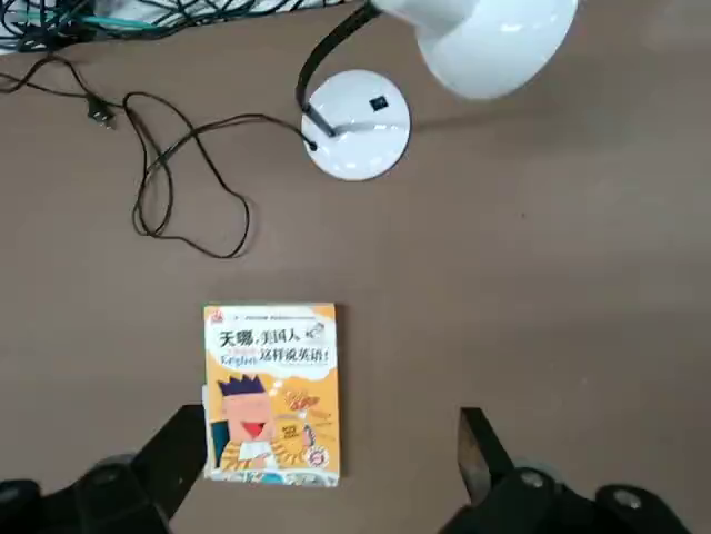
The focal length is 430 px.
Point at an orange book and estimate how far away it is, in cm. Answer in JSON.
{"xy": [269, 391], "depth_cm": 56.6}
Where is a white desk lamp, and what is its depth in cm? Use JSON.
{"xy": [356, 140], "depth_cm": 55.8}
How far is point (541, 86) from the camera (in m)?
0.540
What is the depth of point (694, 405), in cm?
53.2
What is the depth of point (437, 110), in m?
0.556
